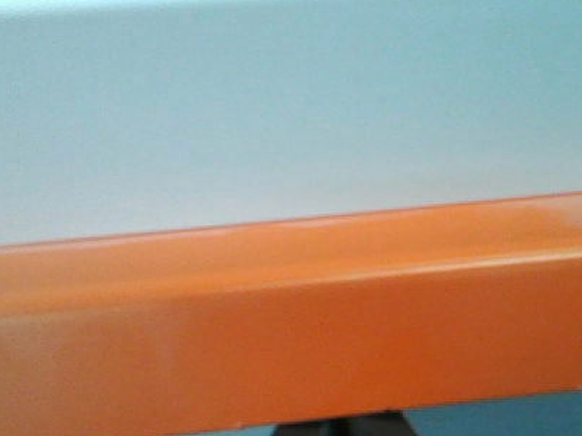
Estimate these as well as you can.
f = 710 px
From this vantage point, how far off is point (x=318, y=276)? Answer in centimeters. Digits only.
9.9
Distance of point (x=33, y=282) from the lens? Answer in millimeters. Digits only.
108
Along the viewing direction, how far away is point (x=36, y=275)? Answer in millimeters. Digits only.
112
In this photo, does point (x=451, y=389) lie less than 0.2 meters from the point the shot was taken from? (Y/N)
Y
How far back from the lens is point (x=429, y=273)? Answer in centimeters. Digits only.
9.7
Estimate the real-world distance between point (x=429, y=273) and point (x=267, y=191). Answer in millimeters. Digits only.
39
